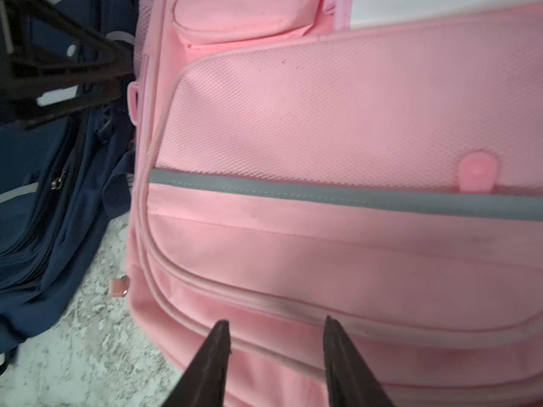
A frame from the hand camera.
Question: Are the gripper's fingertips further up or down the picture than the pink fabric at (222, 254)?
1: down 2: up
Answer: 1

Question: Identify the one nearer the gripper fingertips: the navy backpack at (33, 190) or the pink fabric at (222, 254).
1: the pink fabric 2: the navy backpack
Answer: 1

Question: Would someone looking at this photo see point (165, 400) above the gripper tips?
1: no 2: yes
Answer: 1

